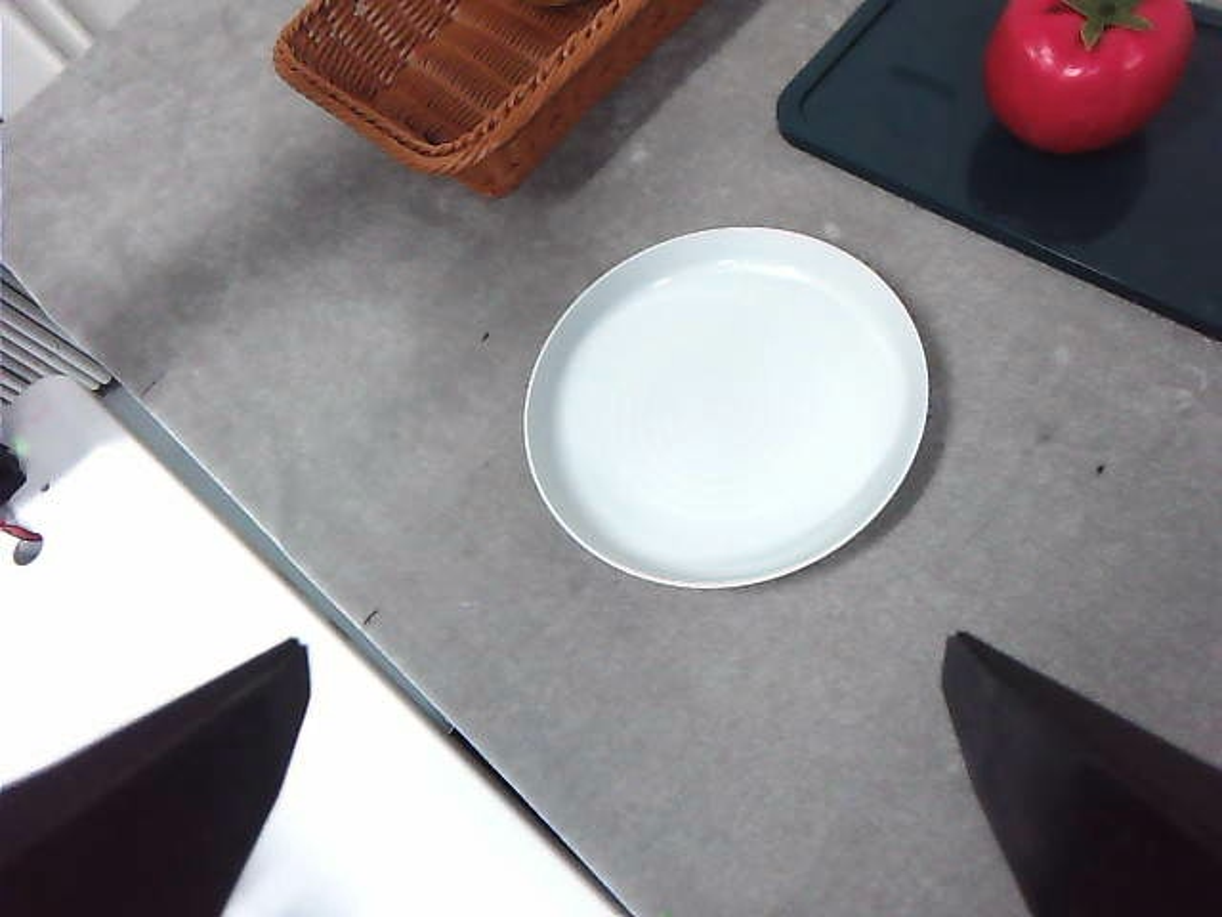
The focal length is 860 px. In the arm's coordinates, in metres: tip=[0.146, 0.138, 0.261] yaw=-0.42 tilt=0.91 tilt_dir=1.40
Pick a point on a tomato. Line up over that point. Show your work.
Tomato: at (1087, 73)
Going straight down, the gripper lands at: (812, 828)
Error right in the picture ~ 0.148 m
Error up in the picture ~ 0.284 m
Picture right, in the arm's axes = (cos(yaw), sin(yaw)) = (cos(-0.42), sin(-0.42)) = (0.913, -0.408)
Picture up, in the arm's axes = (-sin(yaw), cos(yaw)) = (0.408, 0.913)
Move = error right * picture right + error up * picture up = 0.148 * (0.913, -0.408) + 0.284 * (0.408, 0.913) = (0.251, 0.199) m
New position = tip + move = (0.146, 0.138) + (0.251, 0.199) = (0.397, 0.337) m
Distance to move = sqrt(0.251**2 + 0.199**2) = 0.320 m
Already lined up (within 0.02 m)? 0.320 >= 0.02, so no
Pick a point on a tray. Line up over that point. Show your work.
Tray: at (917, 115)
Going straight down, the gripper lands at: (812, 828)
Error right in the picture ~ 0.086 m
Error up in the picture ~ 0.336 m
Picture right, in the arm's axes = (cos(yaw), sin(yaw)) = (cos(-0.42), sin(-0.42)) = (0.913, -0.408)
Picture up, in the arm's axes = (-sin(yaw), cos(yaw)) = (0.408, 0.913)
Move = error right * picture right + error up * picture up = 0.086 * (0.913, -0.408) + 0.336 * (0.408, 0.913) = (0.216, 0.272) m
New position = tip + move = (0.146, 0.138) + (0.216, 0.272) = (0.362, 0.410) m
Distance to move = sqrt(0.216**2 + 0.272**2) = 0.347 m
Already lined up (within 0.02 m)? 0.347 >= 0.02, so no
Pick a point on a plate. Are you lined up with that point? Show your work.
Plate: at (726, 405)
Going straight down, the gripper lands at: (812, 828)
Error right in the picture ~ -0.021 m
Error up in the picture ~ 0.182 m
Picture right, in the arm's axes = (cos(yaw), sin(yaw)) = (cos(-0.42), sin(-0.42)) = (0.913, -0.408)
Picture up, in the arm's axes = (-sin(yaw), cos(yaw)) = (0.408, 0.913)
Move = error right * picture right + error up * picture up = -0.021 * (0.913, -0.408) + 0.182 * (0.408, 0.913) = (0.055, 0.175) m
New position = tip + move = (0.146, 0.138) + (0.055, 0.175) = (0.201, 0.313) m
Distance to move = sqrt(0.055**2 + 0.175**2) = 0.183 m
Lined up (within 0.02 m)? 0.183 >= 0.02, so no
